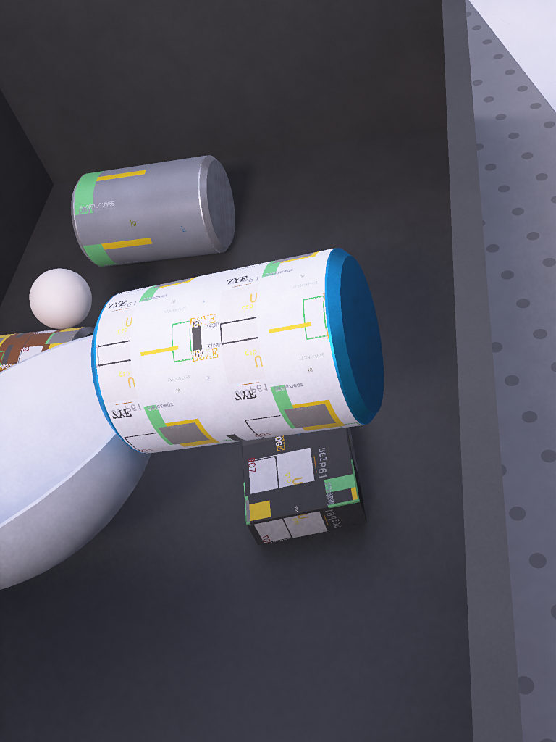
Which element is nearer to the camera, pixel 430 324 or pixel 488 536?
pixel 488 536

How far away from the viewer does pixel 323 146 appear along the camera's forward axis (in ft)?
2.303

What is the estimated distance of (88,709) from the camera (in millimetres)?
431

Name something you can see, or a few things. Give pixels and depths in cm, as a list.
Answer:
- can (154, 211): 59.9 cm
- box (301, 485): 45.6 cm

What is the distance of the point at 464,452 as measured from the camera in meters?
0.221

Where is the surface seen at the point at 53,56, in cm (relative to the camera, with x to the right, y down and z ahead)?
(-18.5, -25.8, 66.7)

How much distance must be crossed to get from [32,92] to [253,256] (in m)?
0.250

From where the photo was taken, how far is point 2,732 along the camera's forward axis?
17.11 inches

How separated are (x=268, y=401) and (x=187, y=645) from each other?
7.42 inches

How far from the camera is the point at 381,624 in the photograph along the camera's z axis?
1.380ft

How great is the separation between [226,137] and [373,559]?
0.417m

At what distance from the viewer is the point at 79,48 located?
2.160ft

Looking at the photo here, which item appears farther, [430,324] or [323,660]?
[430,324]

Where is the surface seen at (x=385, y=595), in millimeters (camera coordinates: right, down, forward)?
(57, 119, 430)

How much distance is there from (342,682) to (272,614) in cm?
5.4

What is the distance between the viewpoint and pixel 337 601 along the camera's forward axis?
1.426 feet

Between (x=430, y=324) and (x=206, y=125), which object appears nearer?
(x=430, y=324)

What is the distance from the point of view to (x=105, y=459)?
14.03 inches
